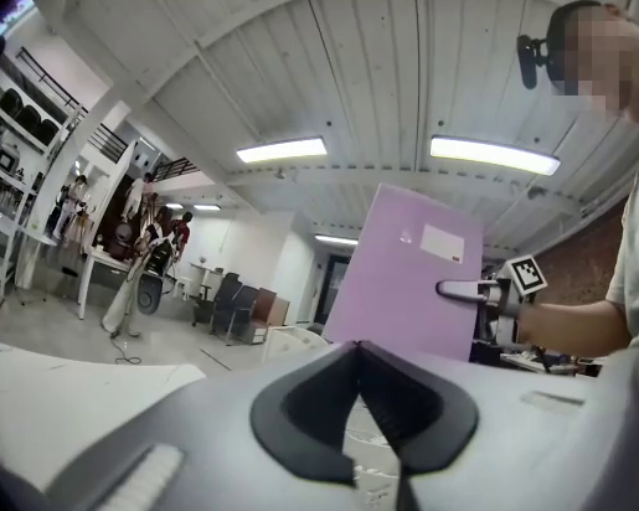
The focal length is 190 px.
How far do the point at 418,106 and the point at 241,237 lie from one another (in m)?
4.34

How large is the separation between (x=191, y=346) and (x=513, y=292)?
3.03m

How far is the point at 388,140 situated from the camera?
1.74 m

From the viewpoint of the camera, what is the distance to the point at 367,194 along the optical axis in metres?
2.85

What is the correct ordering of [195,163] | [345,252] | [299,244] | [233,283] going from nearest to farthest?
[195,163]
[233,283]
[299,244]
[345,252]

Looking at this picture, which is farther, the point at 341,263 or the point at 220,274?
the point at 341,263

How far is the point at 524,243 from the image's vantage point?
2.35 m

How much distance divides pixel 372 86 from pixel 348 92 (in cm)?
24.1

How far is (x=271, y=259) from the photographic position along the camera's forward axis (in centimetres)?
395.6

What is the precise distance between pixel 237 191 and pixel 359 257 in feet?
13.39

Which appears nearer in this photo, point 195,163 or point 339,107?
point 339,107

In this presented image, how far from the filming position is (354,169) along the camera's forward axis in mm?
2350

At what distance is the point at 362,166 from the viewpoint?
90.14 inches

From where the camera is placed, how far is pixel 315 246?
5.12 m

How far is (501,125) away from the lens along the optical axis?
982 millimetres

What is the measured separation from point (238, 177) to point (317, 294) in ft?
11.71

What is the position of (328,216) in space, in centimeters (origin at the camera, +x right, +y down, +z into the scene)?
(18.1, -86.4, 407.2)

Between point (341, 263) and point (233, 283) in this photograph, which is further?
point (341, 263)

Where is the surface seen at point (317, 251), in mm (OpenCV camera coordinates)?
(-72, -120, 5181)

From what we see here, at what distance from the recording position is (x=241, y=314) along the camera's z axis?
297.7 centimetres

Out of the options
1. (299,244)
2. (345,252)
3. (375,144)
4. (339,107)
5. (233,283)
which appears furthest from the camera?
(345,252)

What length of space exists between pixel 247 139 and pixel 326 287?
13.319ft

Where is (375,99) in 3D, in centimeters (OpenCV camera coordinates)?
(45.9, -143.2, 135.0)
